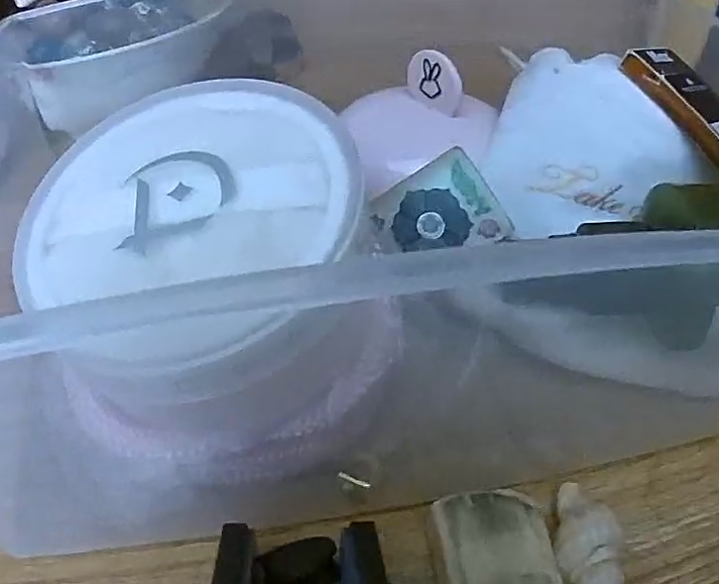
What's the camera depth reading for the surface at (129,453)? About 0.094 meters
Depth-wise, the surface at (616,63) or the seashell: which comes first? The seashell
